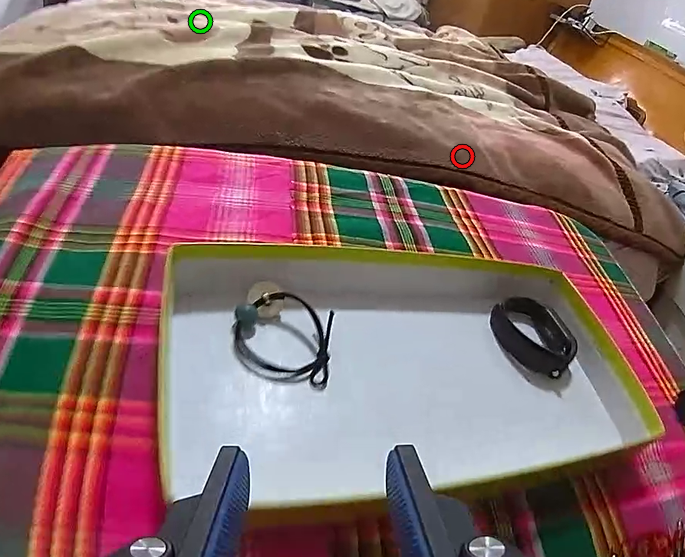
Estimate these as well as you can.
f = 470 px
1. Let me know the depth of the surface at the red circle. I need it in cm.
78.4
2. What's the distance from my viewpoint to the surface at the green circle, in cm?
98.2
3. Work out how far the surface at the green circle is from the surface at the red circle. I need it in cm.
70.7
